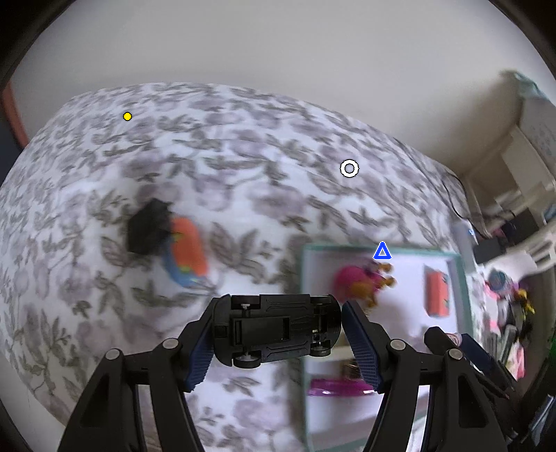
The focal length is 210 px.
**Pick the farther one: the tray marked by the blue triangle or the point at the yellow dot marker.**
point at the yellow dot marker

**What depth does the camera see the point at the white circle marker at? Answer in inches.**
13

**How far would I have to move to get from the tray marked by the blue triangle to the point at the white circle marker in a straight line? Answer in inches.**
6

